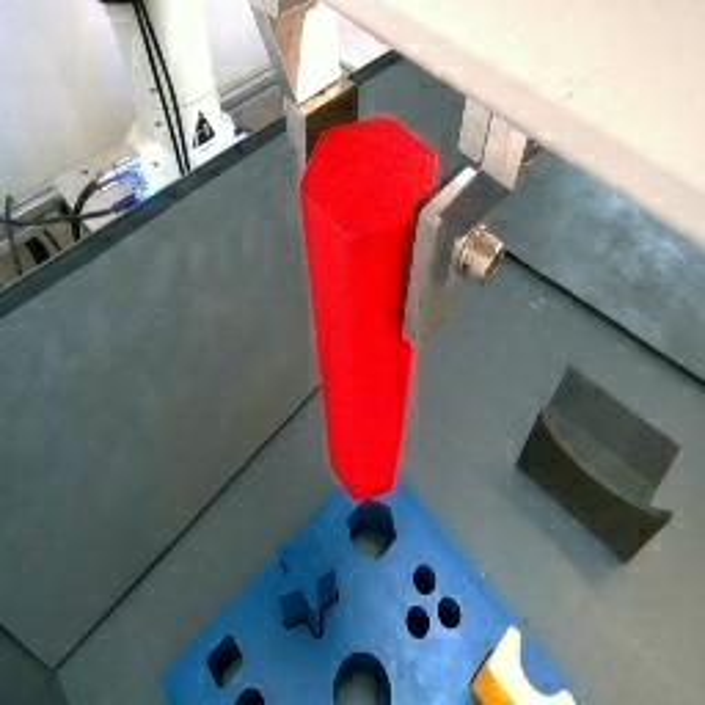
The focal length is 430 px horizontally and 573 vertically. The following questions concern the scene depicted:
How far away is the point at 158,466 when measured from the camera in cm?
41.1

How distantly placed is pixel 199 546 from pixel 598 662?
0.371 m

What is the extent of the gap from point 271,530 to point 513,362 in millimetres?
328

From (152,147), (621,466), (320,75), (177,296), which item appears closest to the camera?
(320,75)

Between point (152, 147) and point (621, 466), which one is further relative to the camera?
point (152, 147)

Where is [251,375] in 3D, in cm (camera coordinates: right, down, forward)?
(-9.9, 1.6, 46.4)

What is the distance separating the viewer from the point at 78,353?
14.80 inches

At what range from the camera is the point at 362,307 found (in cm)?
13.2

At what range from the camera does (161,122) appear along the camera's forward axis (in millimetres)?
566

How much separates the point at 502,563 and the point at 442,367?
0.609 ft

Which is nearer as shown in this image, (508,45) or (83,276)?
(508,45)

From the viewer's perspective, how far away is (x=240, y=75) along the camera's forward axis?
0.982 metres

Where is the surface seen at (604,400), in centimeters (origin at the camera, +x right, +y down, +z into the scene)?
(28.4, 3.7, 46.7)

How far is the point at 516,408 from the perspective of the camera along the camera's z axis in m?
0.502

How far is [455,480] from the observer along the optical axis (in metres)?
0.456

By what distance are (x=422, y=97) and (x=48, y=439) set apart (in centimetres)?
53.8

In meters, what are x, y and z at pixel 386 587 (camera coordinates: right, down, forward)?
(0.035, 0.143, 0.353)

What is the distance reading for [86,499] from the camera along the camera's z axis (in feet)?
1.238

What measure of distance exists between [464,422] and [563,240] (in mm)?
260

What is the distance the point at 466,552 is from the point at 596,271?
34.8 cm

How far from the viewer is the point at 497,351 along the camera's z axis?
1.786ft

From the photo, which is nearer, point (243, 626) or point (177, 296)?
point (243, 626)

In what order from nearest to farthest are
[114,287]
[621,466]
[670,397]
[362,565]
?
[362,565] → [114,287] → [621,466] → [670,397]
